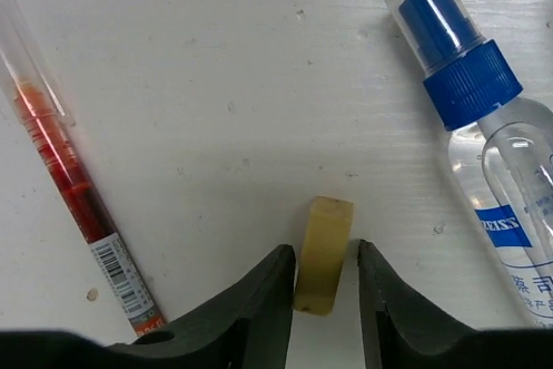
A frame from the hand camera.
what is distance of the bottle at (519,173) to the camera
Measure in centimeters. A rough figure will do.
12
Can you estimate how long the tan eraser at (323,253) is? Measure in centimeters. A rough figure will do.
4
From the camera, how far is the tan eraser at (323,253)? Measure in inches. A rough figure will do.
5
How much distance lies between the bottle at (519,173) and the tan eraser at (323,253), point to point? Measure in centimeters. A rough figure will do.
6
